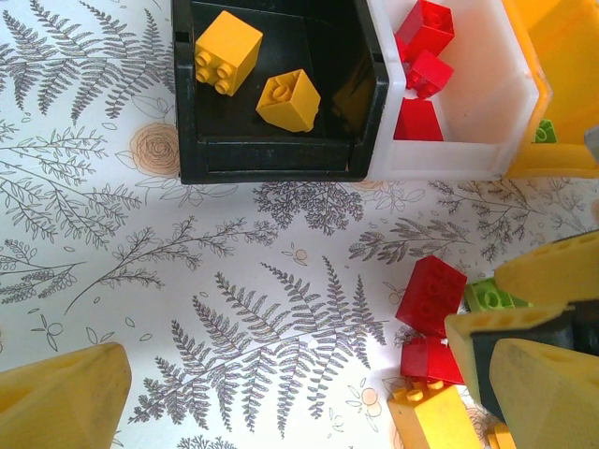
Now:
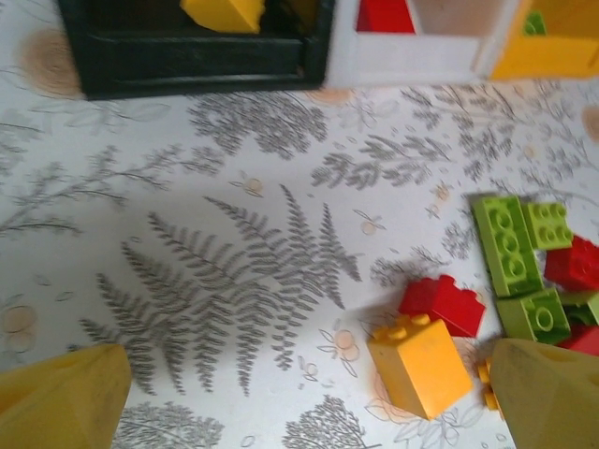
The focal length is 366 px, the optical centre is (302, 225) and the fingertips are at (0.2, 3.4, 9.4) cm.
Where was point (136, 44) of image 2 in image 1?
[226, 146]
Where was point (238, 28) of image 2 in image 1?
[297, 126]
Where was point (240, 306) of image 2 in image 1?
[282, 358]
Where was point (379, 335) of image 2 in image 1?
[398, 395]
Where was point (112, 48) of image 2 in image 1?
[209, 148]
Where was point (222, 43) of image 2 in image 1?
[289, 145]
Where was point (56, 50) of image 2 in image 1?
[158, 139]
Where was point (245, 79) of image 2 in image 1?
[304, 173]
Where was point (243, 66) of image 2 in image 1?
[304, 163]
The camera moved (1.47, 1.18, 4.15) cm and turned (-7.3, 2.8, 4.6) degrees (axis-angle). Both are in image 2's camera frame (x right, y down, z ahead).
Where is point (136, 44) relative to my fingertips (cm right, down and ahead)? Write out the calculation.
Match in image 1: (226, 146)
Lens distortion: small
Without the rotation = (226, 146) rotated by (7.3, -2.8, -4.6) degrees = (196, 102)
Shift in x = 196 − 136 = 60 px
Pixels from centre = 196 − 302 = -106 px
Depth = (focal length × move right − pixels from centre × move ahead) / shift = (366 × 1.47 − (-106) × 4.15) / 60 = (538.02 − (-439.9)) / 60 = 977.92 / 60 = 16.3 cm
Right of the camera ≈ -7.5 cm
Down from the camera ≈ -8.2 cm
Offset = (right, down, depth) − fingertips = (-7.5, -8.2, 16.3) − (0.2, 3.4, 9.4) = (-7.7, -11.6, 6.9) cm
Between the fingers? no
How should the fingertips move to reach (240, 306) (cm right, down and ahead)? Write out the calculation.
Match in image 1: (282, 358)
Lens distortion: small
Without the rotation = (282, 358) rotated by (7.3, -2.8, -4.6) degrees = (274, 309)
Shift in x = 274 − 240 = 34 px
Pixels from centre = 274 − 302 = -28 px
Depth = (focal length × move right − pixels from centre × move ahead) / shift = (366 × 1.47 − (-28) × 4.15) / 34 = (538.02 − (-116.2)) / 34 = 654.22 / 34 = 19.2 cm
Right of the camera = (x − centre x) × depth / focal length = (240 − 302) × 19.2 / 366 = -3.3 cm
Down from the camera = (y − centre y) × depth / focal length = (306 − 225) × 19.2 / 366 = 4.2 cm
Offset = (right, down, depth) − fingertips = (-3.3, 4.2, 19.2) − (0.2, 3.4, 9.4) = (-3.5, 0.8, 9.8) cm
Between the fingers? no
